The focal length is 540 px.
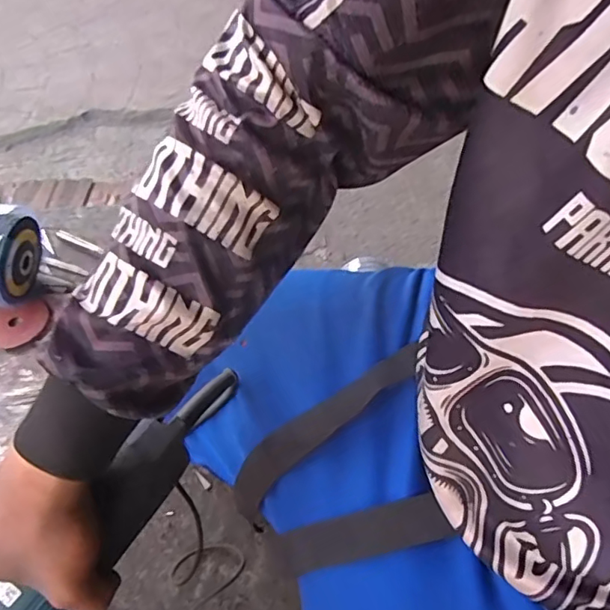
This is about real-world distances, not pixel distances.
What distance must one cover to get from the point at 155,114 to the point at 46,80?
0.34 metres

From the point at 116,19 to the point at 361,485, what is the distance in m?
1.73

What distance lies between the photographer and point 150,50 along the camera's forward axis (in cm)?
158.2

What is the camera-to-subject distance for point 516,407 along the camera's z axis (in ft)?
0.92

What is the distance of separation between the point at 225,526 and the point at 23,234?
0.51 metres

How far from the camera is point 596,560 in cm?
27.2

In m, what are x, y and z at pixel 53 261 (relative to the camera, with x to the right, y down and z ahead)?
(-0.300, -0.048, 0.638)

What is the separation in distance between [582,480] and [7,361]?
0.53 metres

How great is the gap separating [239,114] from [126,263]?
0.09 metres

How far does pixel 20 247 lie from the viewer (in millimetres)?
562

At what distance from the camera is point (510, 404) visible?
0.922 ft

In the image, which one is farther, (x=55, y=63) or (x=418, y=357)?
(x=55, y=63)

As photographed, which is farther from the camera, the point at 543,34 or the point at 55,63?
the point at 55,63

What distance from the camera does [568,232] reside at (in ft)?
0.72

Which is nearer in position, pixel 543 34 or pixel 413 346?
pixel 543 34

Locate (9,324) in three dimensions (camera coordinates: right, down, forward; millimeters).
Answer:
(-327, 24, 579)

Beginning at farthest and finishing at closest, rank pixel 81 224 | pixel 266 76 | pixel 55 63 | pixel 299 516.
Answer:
pixel 55 63, pixel 81 224, pixel 299 516, pixel 266 76

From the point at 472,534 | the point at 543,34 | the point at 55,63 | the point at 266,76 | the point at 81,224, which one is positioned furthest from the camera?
the point at 55,63

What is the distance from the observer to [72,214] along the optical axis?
692 millimetres

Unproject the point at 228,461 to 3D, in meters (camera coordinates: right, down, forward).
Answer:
(-0.064, 0.132, 0.435)

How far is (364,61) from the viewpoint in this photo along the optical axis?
25.3 centimetres

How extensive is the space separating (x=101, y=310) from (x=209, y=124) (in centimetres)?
10.4

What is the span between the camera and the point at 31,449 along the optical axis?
25.8 cm
